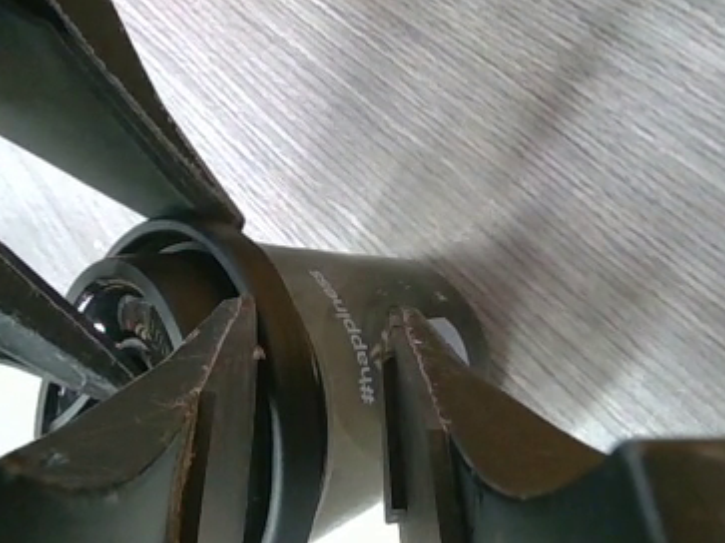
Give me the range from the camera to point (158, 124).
About 16.3 cm.
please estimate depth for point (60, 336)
Its depth is about 14.9 cm.
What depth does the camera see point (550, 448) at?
Close to 8.1 cm.
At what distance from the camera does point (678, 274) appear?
Its depth is about 19.8 cm.
